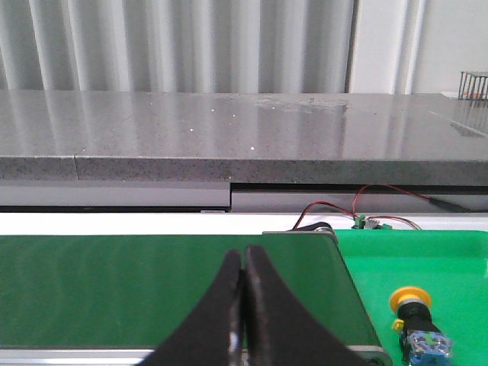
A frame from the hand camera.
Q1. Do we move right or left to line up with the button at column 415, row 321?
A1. Right, that's it.

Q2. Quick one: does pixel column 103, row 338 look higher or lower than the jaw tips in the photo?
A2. In the photo, pixel column 103, row 338 appears lower than the jaw tips.

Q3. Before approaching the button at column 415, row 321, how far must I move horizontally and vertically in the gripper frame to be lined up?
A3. It's 0.152 m right and 0.172 m down in the gripper's frame.

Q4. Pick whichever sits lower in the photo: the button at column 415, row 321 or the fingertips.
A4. In the photo, the button at column 415, row 321 appears lower than the fingertips.

